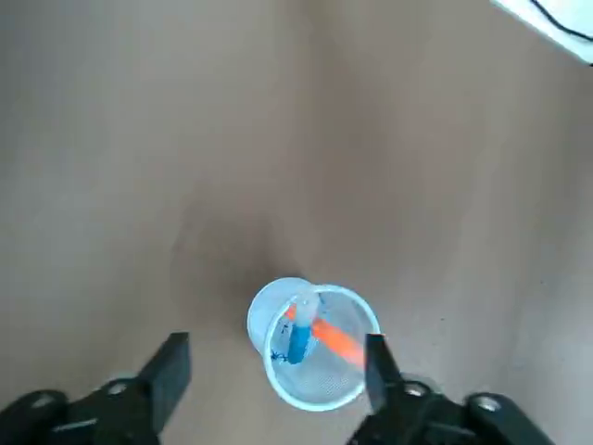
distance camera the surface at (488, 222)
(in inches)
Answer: 16.9 in or so.
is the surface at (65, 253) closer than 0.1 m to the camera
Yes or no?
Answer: no
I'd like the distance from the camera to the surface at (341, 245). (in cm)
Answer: Roughly 37.1 cm.
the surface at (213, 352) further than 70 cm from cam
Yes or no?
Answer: no
